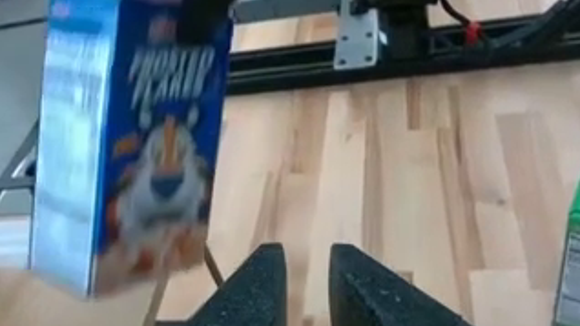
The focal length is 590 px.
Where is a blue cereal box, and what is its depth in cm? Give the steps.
Position in the image: (132, 86)
Opposite edges: (41, 128), (217, 146)
Size in pixels = √((217 - 41)² + (146 - 128)²) = 177 px
Physical size ≈ 7.6 cm
Distance = focal length × physical size / size in pixels = 590 × 7.6 / 177 = 25.3 cm
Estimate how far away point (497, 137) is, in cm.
58.0
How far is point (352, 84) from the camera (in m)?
0.704
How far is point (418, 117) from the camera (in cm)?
62.9
